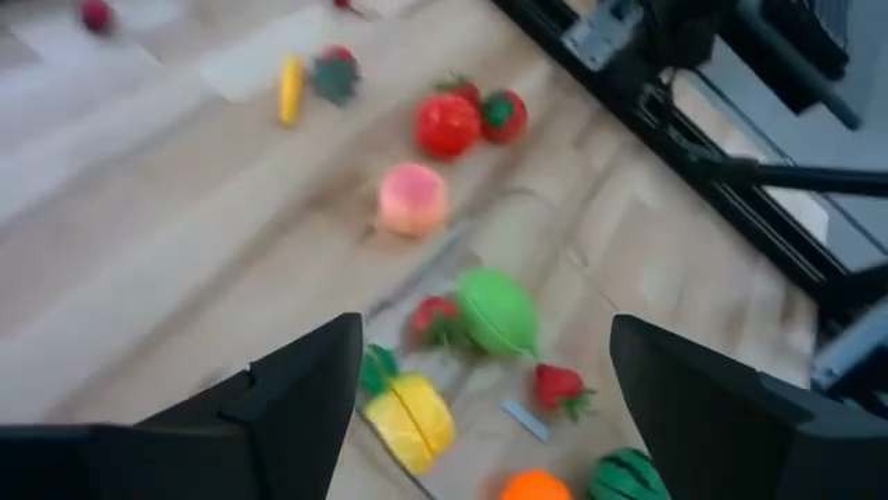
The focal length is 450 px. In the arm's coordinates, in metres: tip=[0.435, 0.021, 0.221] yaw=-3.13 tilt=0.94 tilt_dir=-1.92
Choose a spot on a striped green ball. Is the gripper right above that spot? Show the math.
Striped green ball: pixel (627, 479)
Going straight down, the gripper lands at: (316, 433)
Gap right in the image ≈ 0.188 m
Gap up in the image ≈ -0.024 m
Image right, in the arm's axes = (cos(yaw), sin(yaw)) = (cos(-3.13), sin(-3.13)) = (-1.000, -0.012)
Image up, in the arm's axes = (-sin(yaw), cos(yaw)) = (0.012, -1.000)
Move = gap right × image right + gap up × image up = 0.188 × (-1.000, -0.012) + (-0.024) × (0.012, -1.000) = (-0.188, 0.022) m
Goal = tip + move = (0.435, 0.021) + (-0.188, 0.022) = (0.247, 0.043) m
Length of the move = √((-0.188)² + 0.022²) = 0.189 m
Lined up (within 0.02 m)? 0.189 ≥ 0.02, so no
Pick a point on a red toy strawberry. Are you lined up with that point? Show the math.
Red toy strawberry: pixel (559, 389)
Going straight down, the gripper lands at: (316, 433)
Gap right in the image ≈ 0.163 m
Gap up in the image ≈ 0.036 m
Image right, in the arm's axes = (cos(yaw), sin(yaw)) = (cos(-3.13), sin(-3.13)) = (-1.000, -0.012)
Image up, in the arm's axes = (-sin(yaw), cos(yaw)) = (0.012, -1.000)
Move = gap right × image right + gap up × image up = 0.163 × (-1.000, -0.012) + 0.036 × (0.012, -1.000) = (-0.163, -0.038) m
Goal = tip + move = (0.435, 0.021) + (-0.163, -0.038) = (0.272, -0.017) m
Length of the move = √((-0.163)² + (-0.038)²) = 0.167 m
Lined up (within 0.02 m)? 0.167 ≥ 0.02, so no
